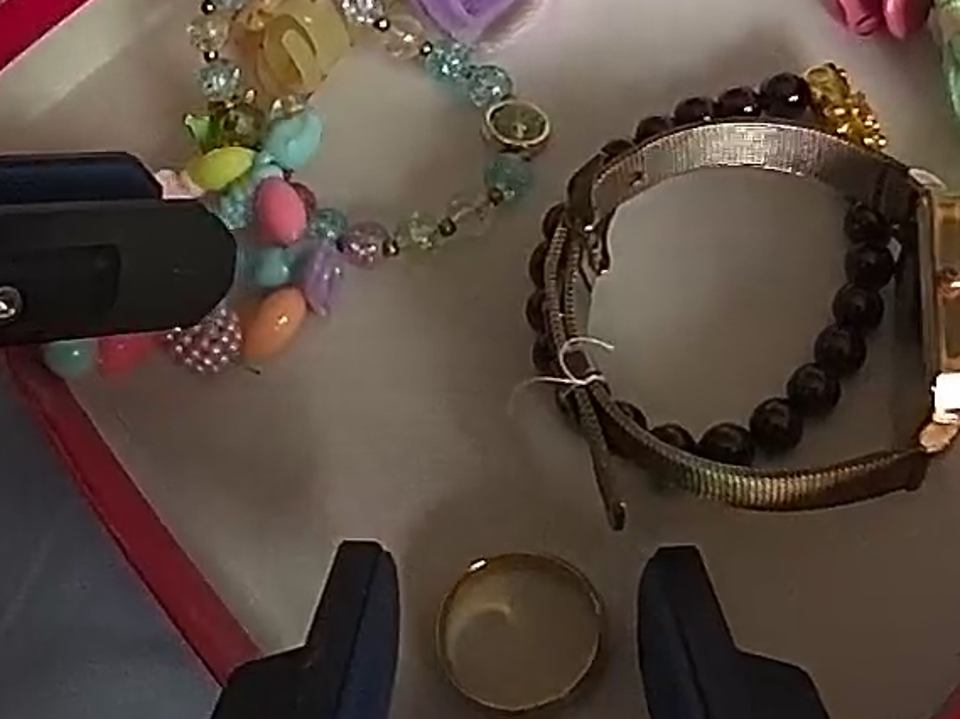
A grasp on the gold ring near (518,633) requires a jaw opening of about 2.2 centimetres.
